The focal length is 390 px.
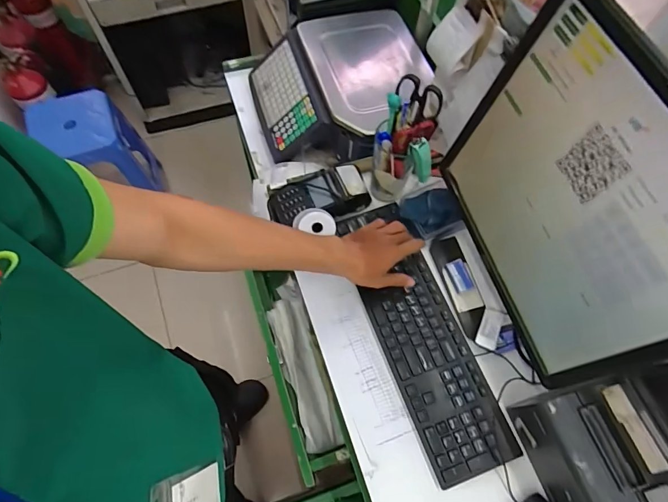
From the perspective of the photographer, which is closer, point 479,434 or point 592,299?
point 592,299

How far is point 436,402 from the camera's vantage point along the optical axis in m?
0.563

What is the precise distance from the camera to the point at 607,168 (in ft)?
1.287

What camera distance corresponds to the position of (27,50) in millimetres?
1582

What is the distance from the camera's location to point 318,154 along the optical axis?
0.892 m

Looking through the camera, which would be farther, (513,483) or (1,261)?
(513,483)

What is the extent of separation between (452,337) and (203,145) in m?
1.734

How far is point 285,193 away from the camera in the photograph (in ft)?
2.292

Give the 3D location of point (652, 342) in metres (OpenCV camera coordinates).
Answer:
(0.307, 0.088, 0.371)

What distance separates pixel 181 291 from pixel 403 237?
123.6 centimetres

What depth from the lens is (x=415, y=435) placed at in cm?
55.6

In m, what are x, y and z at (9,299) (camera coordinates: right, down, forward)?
(-0.197, 0.030, 0.238)

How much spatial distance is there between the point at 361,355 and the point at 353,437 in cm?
11.8

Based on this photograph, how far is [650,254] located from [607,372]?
14.3 cm

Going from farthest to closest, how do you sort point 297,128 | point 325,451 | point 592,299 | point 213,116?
point 213,116 → point 297,128 → point 325,451 → point 592,299

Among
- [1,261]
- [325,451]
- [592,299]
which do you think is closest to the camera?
[1,261]

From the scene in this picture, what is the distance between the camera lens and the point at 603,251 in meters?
0.406

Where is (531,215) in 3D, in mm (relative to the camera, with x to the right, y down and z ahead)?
(248, -43, 492)

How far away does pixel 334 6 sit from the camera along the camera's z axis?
1.062 meters

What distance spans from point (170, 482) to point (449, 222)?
1.729ft

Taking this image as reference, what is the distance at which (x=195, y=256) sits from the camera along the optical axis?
411mm

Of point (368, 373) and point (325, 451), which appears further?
point (325, 451)

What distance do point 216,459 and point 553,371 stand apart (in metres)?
0.424
